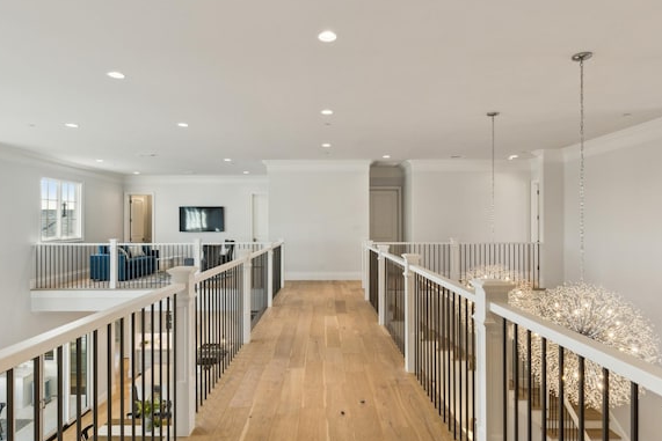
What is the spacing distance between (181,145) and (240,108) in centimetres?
276

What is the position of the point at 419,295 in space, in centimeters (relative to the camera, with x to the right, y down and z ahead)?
(71, 61, 326)

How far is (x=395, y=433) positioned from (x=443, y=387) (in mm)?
479

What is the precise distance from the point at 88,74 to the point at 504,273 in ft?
16.6

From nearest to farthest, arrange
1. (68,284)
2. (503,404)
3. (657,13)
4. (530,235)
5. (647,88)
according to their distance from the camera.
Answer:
(503,404) < (657,13) < (647,88) < (68,284) < (530,235)

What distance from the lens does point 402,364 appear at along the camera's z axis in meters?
3.52

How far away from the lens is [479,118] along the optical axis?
543 cm

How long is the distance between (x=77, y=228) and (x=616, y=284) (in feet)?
36.7

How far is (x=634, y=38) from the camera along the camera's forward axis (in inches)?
120

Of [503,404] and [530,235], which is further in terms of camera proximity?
[530,235]

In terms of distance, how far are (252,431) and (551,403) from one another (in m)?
5.58

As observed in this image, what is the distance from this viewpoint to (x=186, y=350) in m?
2.32

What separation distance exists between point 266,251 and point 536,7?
4.38 m

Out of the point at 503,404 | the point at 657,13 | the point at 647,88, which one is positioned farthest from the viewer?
the point at 647,88

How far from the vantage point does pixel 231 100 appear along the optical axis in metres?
4.46

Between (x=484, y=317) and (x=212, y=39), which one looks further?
(x=212, y=39)

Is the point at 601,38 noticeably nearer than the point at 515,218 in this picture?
Yes

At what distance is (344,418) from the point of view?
99.7 inches

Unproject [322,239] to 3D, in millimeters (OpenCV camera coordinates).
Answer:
(-196, 428, 9163)

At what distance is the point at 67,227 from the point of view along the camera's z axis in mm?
9143

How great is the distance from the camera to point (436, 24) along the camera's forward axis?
279 centimetres

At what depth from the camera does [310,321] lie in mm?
5119

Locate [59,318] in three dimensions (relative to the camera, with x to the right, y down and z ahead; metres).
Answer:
(-5.64, 2.05, 8.07)
